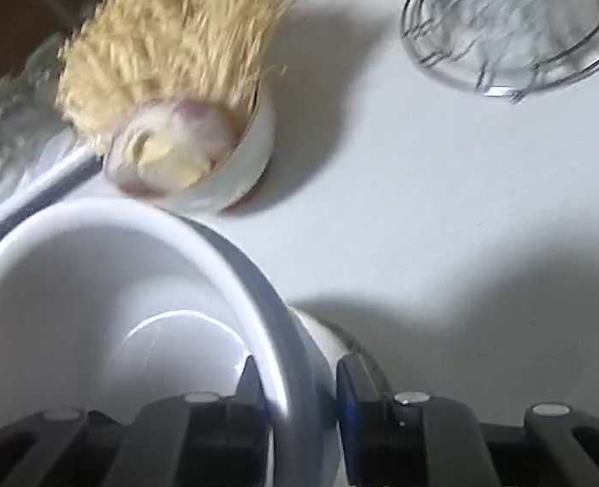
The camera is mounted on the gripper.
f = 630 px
1. Which of the spot at pixel column 423, row 196 and the spot at pixel column 392, row 452 is at the greater distance from the camera?
Out of the spot at pixel column 423, row 196 and the spot at pixel column 392, row 452, the one further from the camera is the spot at pixel column 423, row 196.
2. Is the spot at pixel column 195, row 146 further back in the scene than the spot at pixel column 305, row 355? (Y/N)
Y
3. Would the spot at pixel column 376, row 177 be farther from the viewpoint than the spot at pixel column 23, row 327? (Y/N)
Y
4. Estimate, in the real 3D scene, the distance from the spot at pixel column 202, row 145 to the spot at pixel column 23, row 327.
The distance of the spot at pixel column 202, row 145 from the spot at pixel column 23, row 327 is about 20.4 cm.
5. how far apart the spot at pixel column 376, row 177 and the spot at pixel column 392, row 452
The estimated distance from the spot at pixel column 392, row 452 to the spot at pixel column 376, row 177 is 30.5 cm.
6. Need depth of the spot at pixel column 202, row 145 from the camera.
The spot at pixel column 202, row 145 has a depth from the camera of 35.0 cm.
7. How far would I have to move to get from the spot at pixel column 423, row 196 to the spot at pixel column 305, row 355 in a straight line?
The distance of the spot at pixel column 423, row 196 from the spot at pixel column 305, row 355 is about 26.1 cm.
